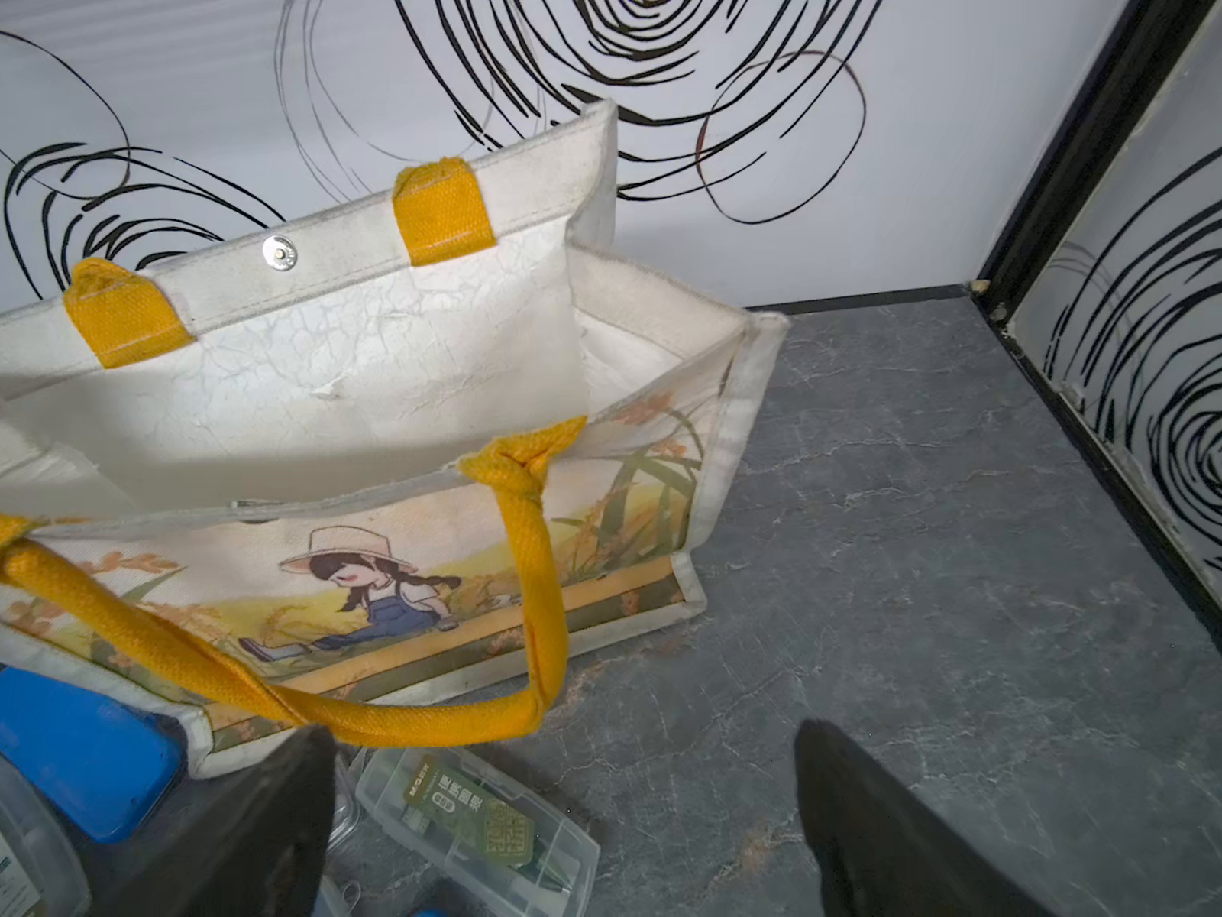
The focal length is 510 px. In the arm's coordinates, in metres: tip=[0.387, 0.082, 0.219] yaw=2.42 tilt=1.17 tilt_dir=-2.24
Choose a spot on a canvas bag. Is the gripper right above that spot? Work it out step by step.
Canvas bag: pixel (182, 482)
Spot straight below the gripper: (619, 858)
Offset right in the image ≈ -0.202 m
Offset up in the image ≈ 0.130 m
Image right, in the arm's axes = (cos(yaw), sin(yaw)) = (cos(2.42), sin(2.42)) = (-0.751, 0.661)
Image up, in the arm's axes = (-sin(yaw), cos(yaw)) = (-0.661, -0.751)
Move = offset right · image right + offset up · image up = -0.202 · (-0.751, 0.661) + 0.130 · (-0.661, -0.751) = (0.066, -0.231) m
Target = tip + move = (0.387, 0.082) + (0.066, -0.231) = (0.453, -0.149) m
Distance to move = √(0.066² + (-0.231)²) = 0.240 m
Lined up (within 0.02 m)? 0.240 ≥ 0.02, so no
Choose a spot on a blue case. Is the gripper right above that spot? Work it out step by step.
Blue case: pixel (90, 750)
Spot straight below the gripper: (619, 858)
Offset right in the image ≈ -0.312 m
Offset up in the image ≈ 0.047 m
Image right, in the arm's axes = (cos(yaw), sin(yaw)) = (cos(2.42), sin(2.42)) = (-0.751, 0.661)
Image up, in the arm's axes = (-sin(yaw), cos(yaw)) = (-0.661, -0.751)
Move = offset right · image right + offset up · image up = -0.312 · (-0.751, 0.661) + 0.047 · (-0.661, -0.751) = (0.203, -0.242) m
Target = tip + move = (0.387, 0.082) + (0.203, -0.242) = (0.590, -0.160) m
Distance to move = √(0.203² + (-0.242)²) = 0.316 m
Lined up (within 0.02 m)? 0.316 ≥ 0.02, so no
